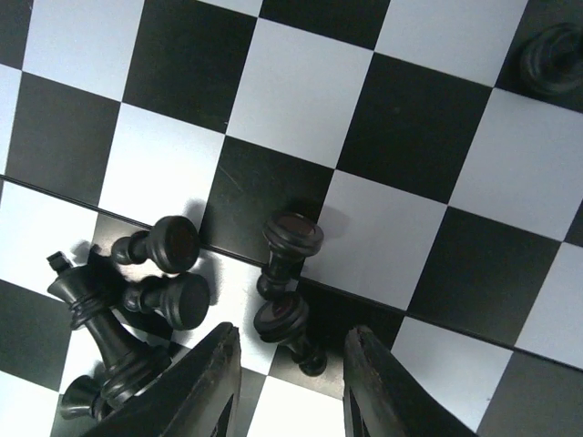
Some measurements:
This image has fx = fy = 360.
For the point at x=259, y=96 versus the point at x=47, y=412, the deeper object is the point at x=47, y=412.
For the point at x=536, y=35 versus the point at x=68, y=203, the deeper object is the point at x=68, y=203.
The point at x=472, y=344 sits 10.0 cm from the camera.
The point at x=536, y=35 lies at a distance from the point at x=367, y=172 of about 5.1 cm.
